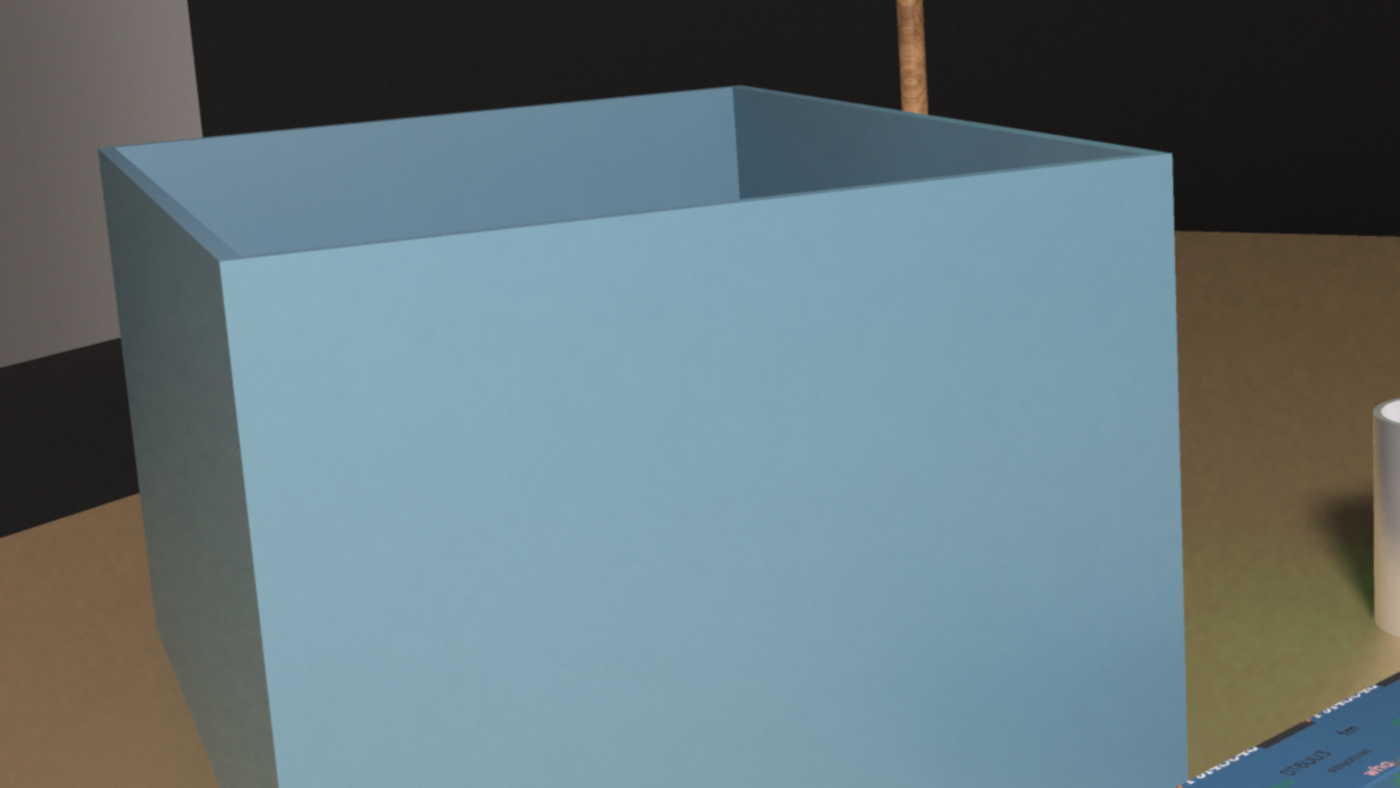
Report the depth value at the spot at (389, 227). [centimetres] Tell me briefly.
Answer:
About 105.9 cm from the camera.
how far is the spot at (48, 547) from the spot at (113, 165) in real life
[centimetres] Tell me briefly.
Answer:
About 33.7 cm apart.
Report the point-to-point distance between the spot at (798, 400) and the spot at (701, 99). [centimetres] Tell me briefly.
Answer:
41.2 cm
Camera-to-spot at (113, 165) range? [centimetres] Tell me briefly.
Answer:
The depth is 94.7 cm.
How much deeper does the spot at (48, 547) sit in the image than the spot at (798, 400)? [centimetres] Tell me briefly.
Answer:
50.7 cm farther.
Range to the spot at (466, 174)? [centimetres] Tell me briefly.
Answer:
Around 106.6 cm.
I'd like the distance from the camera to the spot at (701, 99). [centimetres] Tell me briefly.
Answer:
Depth: 109.7 cm.
